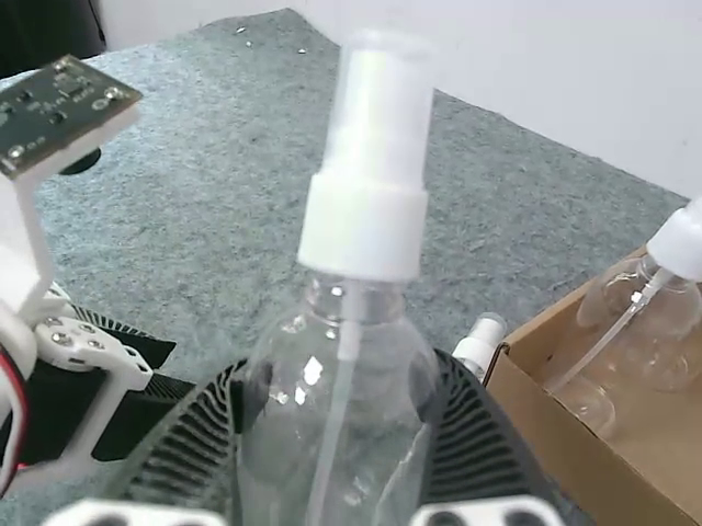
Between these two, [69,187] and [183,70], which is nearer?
[69,187]

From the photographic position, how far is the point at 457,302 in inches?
14.76

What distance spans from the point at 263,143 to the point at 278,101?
9.2 cm

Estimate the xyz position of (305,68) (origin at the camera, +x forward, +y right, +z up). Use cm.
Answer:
(64.7, -7.2, 25.6)

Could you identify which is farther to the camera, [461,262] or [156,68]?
[156,68]

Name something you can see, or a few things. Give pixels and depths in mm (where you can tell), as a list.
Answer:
- upright clear bottle [335,396]
- box wall [548,429]: 265 mm

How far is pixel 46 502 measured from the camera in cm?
24.5

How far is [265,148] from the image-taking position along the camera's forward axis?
1.654 ft

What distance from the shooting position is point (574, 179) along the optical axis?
19.97 inches

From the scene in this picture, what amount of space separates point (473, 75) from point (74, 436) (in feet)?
1.984

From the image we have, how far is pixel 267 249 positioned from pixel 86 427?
0.787 feet

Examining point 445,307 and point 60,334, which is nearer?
point 60,334

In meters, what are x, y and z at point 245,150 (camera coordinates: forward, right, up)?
(0.498, -0.116, 0.114)

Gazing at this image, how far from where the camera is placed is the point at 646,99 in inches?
19.97

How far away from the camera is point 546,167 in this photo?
518 mm

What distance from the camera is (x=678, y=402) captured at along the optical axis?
0.330 m

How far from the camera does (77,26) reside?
4.248 feet

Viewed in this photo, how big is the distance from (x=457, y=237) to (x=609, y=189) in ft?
0.613
